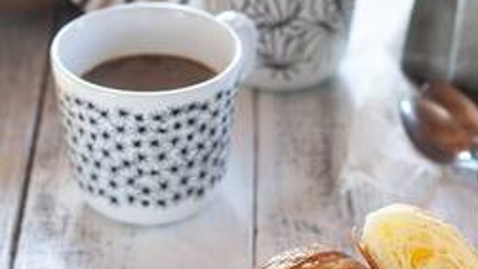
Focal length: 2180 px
Along the camera's viewing axis, the patterned ceramic cup near (151, 124) is 82.6 cm out.
Looking through the camera, the cup handle near (244, 39) is about 87.5 cm away.
In this image, the depth of the point at (153, 208) is roughly 85.2 cm.
In camera coordinates, the point at (298, 216) has a depth of 86.8 cm.
In this image, the depth of the point at (379, 250) is roughly 77.6 cm.
The point at (159, 174) sits 84.2 cm from the camera.
